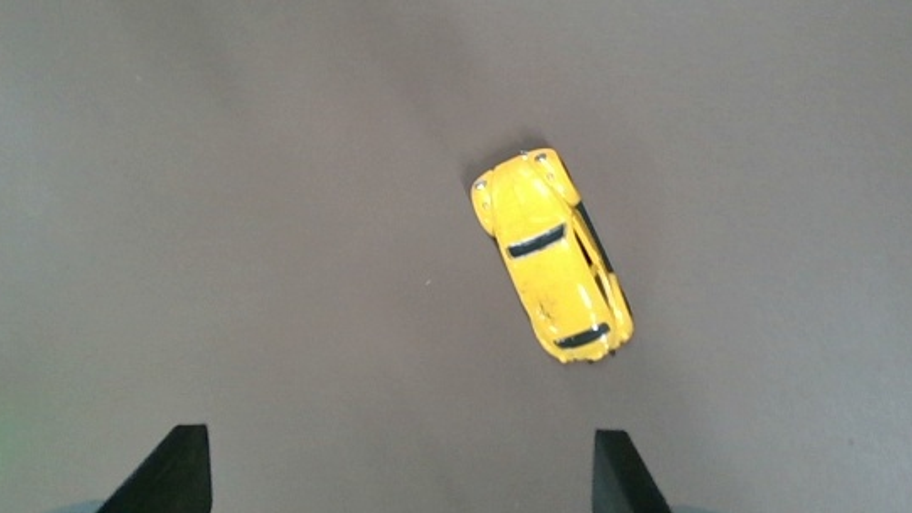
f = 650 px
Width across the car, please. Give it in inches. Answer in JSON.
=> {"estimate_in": 1.8}
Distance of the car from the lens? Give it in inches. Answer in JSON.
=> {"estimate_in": 11.4}
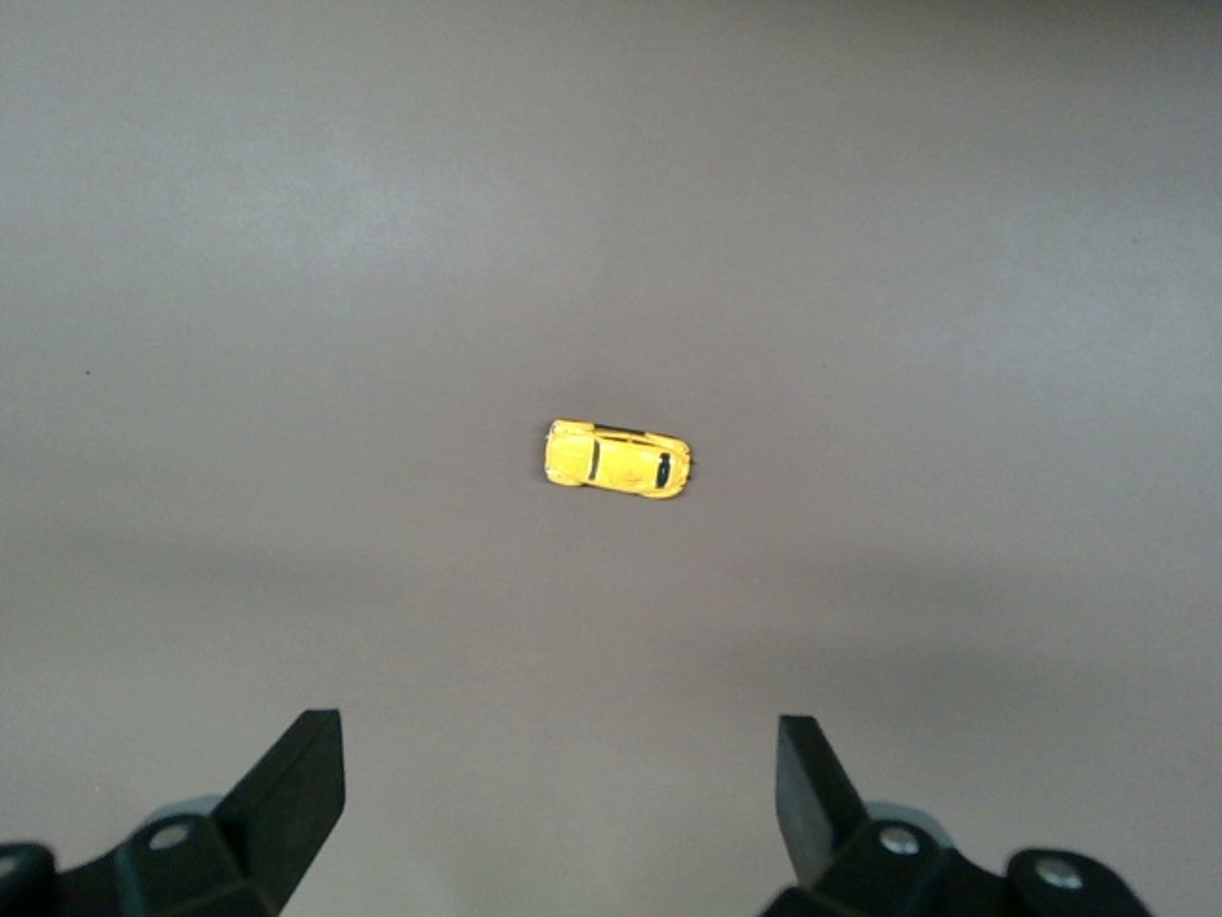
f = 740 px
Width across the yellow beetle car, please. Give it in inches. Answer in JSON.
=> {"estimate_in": 1.8}
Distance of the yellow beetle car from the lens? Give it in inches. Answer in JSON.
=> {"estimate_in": 20.6}
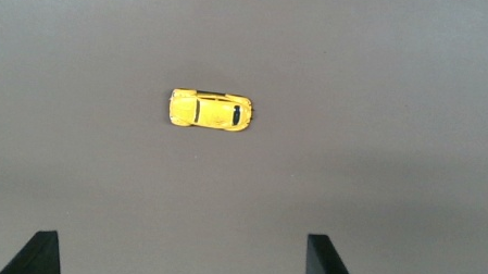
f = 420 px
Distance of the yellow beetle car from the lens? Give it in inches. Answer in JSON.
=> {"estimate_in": 20.7}
